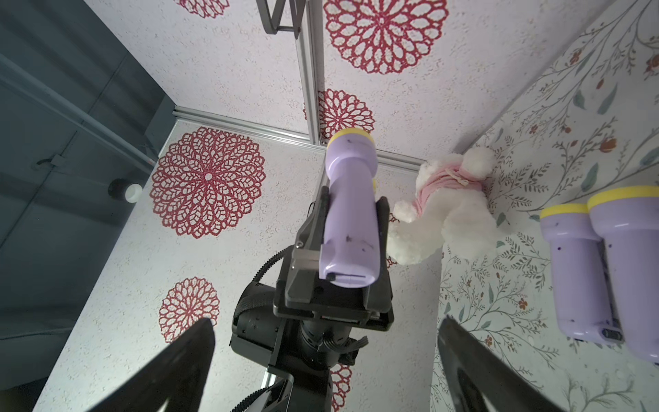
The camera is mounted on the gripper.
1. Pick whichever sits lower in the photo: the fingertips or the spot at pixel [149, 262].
the fingertips
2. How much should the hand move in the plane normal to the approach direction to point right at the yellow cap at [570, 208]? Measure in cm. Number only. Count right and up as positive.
(25.0, -2.3)
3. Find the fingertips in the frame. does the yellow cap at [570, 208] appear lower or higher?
higher
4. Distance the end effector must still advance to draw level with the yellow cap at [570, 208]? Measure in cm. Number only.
14.9
